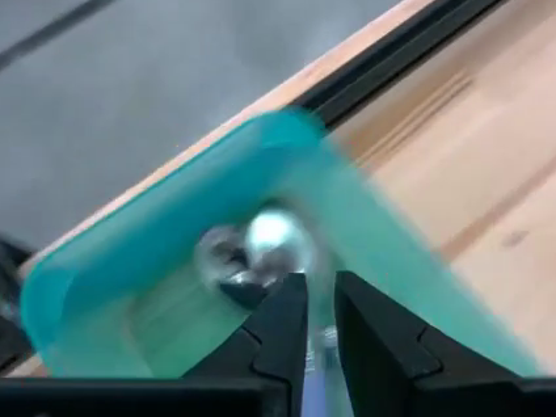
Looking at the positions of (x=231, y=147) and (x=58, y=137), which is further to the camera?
(x=58, y=137)

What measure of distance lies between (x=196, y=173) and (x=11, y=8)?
1226 millimetres

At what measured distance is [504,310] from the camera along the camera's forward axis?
198mm

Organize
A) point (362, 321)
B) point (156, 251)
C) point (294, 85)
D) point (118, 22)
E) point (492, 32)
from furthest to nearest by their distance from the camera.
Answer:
point (118, 22)
point (492, 32)
point (294, 85)
point (156, 251)
point (362, 321)

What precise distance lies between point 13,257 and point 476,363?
0.717 ft

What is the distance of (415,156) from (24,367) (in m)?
0.225

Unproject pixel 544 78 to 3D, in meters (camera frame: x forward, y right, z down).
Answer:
(0.247, 0.157, -0.077)

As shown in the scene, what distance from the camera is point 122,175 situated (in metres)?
0.870

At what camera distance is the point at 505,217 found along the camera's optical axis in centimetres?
21.6

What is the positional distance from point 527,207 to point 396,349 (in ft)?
0.620

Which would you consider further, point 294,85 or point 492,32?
point 492,32

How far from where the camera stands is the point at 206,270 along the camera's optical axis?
210 mm

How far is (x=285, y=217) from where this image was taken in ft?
0.701

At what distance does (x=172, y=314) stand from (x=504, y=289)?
162 mm

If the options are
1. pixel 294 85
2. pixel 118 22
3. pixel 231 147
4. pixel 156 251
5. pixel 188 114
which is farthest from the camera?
pixel 118 22

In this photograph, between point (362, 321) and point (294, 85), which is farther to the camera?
point (294, 85)

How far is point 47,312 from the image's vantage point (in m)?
0.156

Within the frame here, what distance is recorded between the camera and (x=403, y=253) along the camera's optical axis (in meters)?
0.212

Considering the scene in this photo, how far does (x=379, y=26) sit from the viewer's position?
25.5 centimetres

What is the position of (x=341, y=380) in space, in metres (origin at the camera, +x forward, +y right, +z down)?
(0.189, 0.029, 0.078)

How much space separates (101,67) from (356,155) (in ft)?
3.004

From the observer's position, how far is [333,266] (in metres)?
0.211

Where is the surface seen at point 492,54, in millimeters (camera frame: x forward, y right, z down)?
(257, 131, -94)
